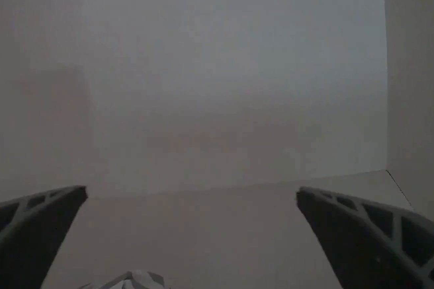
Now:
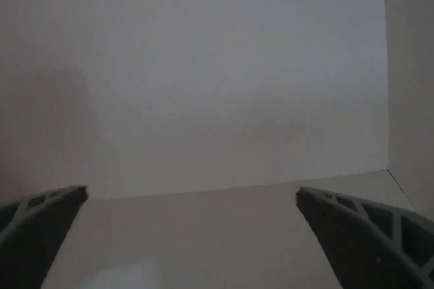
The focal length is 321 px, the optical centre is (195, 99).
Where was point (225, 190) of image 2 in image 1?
[224, 190]
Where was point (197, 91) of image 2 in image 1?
[197, 91]
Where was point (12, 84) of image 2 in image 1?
[12, 84]
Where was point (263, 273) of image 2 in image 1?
[262, 273]
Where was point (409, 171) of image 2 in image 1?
[408, 171]
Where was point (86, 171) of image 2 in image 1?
[85, 170]
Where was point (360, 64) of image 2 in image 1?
[359, 64]
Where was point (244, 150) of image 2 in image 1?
[243, 150]
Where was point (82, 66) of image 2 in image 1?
[81, 66]
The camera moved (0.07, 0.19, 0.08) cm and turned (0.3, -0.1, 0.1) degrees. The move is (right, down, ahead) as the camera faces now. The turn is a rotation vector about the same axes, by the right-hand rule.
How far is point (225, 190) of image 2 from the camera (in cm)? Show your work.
Same point in image 1: (224, 190)
Lens distortion: small
With the camera's turn undone = (224, 190) rotated by (-0.3, 0.1, -0.1) degrees = (225, 192)
Shift in y = 192 - 190 = 2 px, too small to triangulate
Estimated depth ≈ 54.8 cm
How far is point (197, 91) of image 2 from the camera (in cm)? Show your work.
Same point in image 1: (197, 91)
Lens distortion: small
With the camera's turn undone = (197, 91) rotated by (-0.3, 0.1, -0.1) degrees = (198, 93)
Shift in y = 93 - 91 = 2 px, too small to triangulate
Estimated depth ≈ 50.0 cm
